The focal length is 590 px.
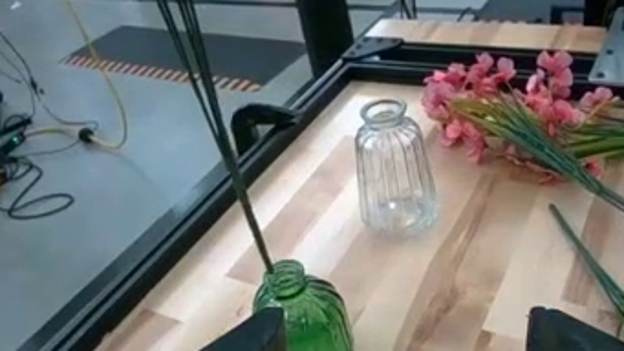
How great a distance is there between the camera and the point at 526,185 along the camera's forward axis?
51.6cm

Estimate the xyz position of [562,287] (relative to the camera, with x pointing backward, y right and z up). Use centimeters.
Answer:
(-41.3, 18.3, -8.2)

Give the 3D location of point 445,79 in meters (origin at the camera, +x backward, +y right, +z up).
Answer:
(-0.565, 0.128, 0.090)

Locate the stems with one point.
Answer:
(238, 185)

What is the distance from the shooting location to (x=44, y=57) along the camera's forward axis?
3.559 metres

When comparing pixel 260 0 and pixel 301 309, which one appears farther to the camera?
pixel 260 0

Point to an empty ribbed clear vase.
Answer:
[394,169]

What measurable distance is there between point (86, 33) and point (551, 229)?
12.367 ft

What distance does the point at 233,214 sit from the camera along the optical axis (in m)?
0.572

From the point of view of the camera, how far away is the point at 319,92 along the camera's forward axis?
0.704m

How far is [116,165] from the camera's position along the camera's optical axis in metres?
2.450

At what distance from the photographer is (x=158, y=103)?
282.1cm

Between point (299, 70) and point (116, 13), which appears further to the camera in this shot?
point (116, 13)

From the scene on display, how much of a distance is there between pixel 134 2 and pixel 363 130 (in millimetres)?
3955

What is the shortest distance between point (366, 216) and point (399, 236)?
33mm

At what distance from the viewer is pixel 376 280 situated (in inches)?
18.17

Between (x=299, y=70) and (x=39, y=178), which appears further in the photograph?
(x=299, y=70)

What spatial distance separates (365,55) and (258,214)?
0.293 meters

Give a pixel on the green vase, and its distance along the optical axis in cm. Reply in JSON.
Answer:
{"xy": [304, 328], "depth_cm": 37.3}

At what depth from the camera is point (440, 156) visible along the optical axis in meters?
0.578
